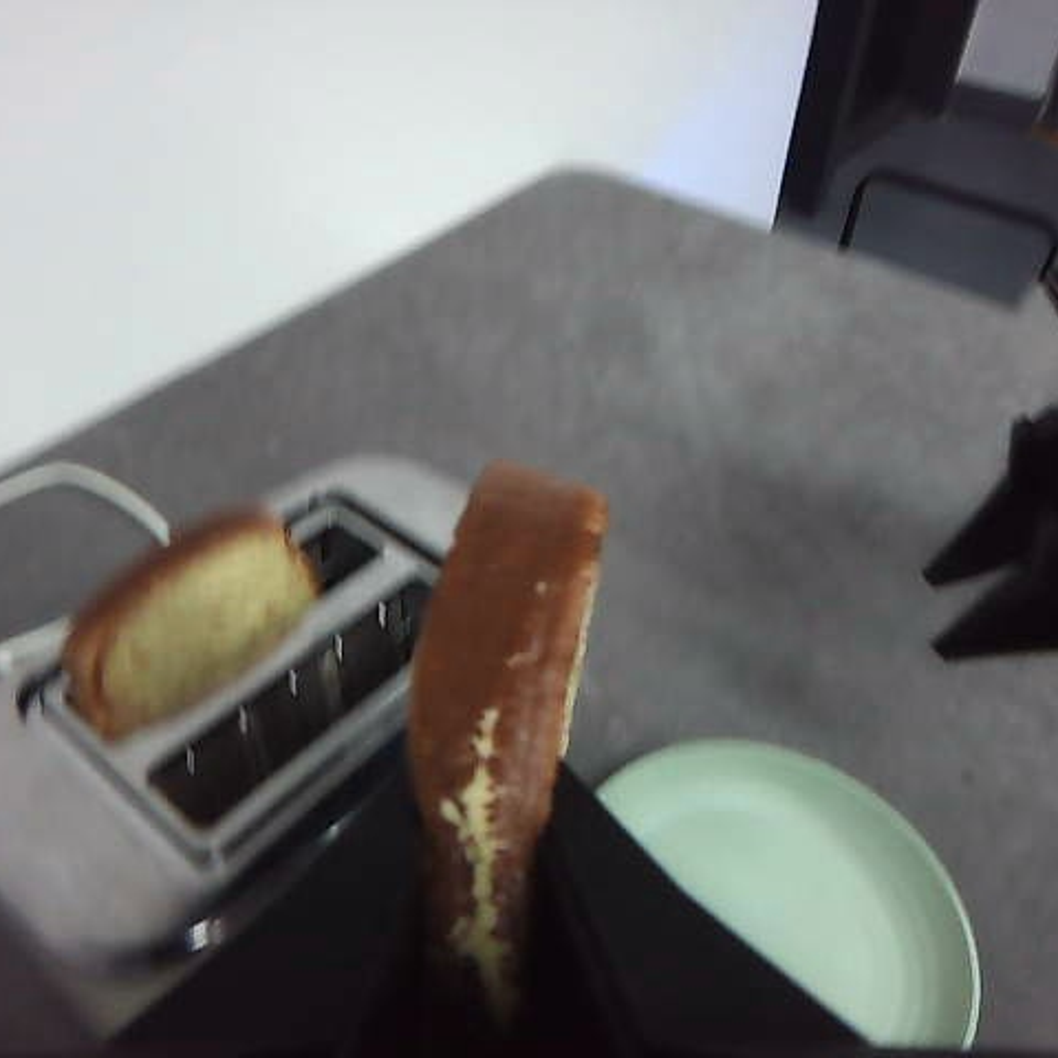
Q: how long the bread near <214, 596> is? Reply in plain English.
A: 0.103 m, roughly.
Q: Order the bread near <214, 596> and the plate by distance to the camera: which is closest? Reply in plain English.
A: the bread
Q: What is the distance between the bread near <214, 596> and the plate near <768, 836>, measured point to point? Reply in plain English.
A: roughly 0.335 m
